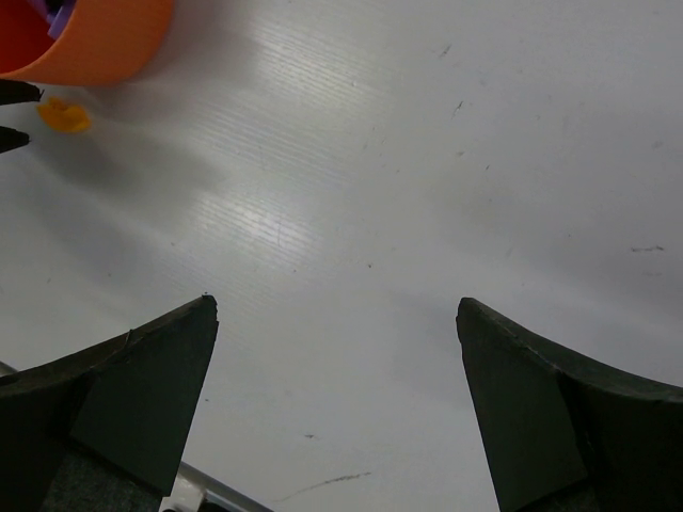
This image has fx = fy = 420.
[request] To grab the orange bowl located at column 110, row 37, do I steer left or right?
[reply] The answer is left.
[request] distance from camera to the orange bowl? Roughly is fine.
[reply] I'd say 255 millimeters.
